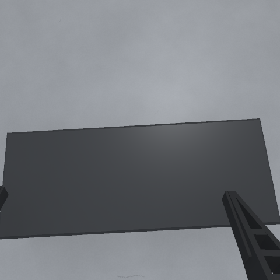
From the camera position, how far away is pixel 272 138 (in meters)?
0.163

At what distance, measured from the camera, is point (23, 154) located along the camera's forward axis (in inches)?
4.92

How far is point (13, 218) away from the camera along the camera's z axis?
0.117 metres

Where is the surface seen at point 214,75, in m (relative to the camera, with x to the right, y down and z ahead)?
(0.056, -0.049, 0.175)

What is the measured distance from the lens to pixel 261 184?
4.81 inches

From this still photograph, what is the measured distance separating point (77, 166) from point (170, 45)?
0.393 ft

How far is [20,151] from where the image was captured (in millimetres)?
125

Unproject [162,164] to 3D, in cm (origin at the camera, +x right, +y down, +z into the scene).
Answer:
(1.2, 1.3, 12.4)

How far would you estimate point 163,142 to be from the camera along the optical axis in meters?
0.127

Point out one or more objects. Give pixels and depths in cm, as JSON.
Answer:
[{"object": "block", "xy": [134, 178], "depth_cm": 12.2}]

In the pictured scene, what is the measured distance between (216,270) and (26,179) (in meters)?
0.124

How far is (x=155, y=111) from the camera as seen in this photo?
0.550 ft

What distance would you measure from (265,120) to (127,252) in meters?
0.130

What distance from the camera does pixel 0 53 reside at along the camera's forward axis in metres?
0.179
